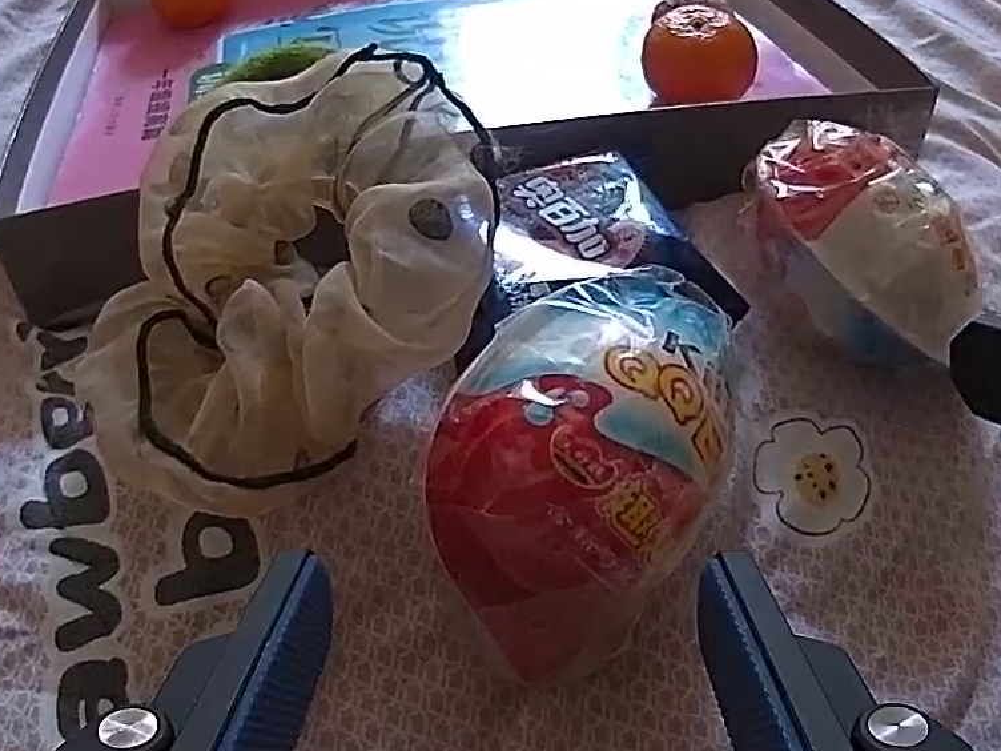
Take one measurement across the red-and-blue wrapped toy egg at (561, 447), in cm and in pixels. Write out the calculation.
Actual span ≈ 4.7 cm
Edges: (465, 374), (691, 546)
Span in pixels = √((691 − 465)² + (546 − 374)²) = 284 px
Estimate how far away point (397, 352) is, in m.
0.146
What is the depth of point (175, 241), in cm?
15.5
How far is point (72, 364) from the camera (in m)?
0.190
